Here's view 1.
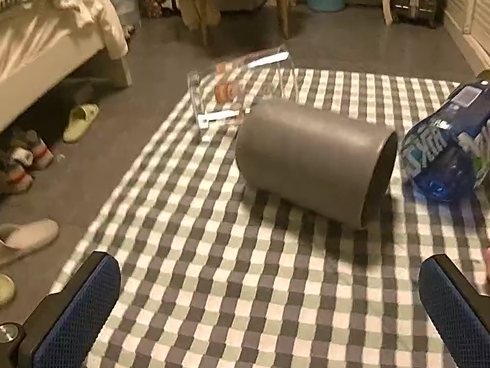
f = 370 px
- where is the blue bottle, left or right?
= right
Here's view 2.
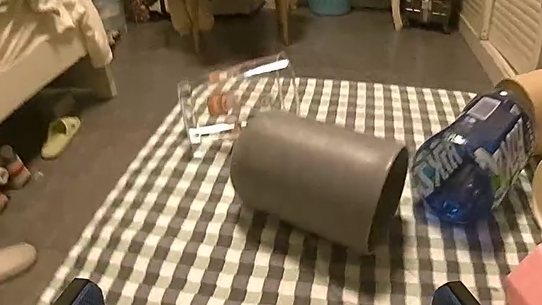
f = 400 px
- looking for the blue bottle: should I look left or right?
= right
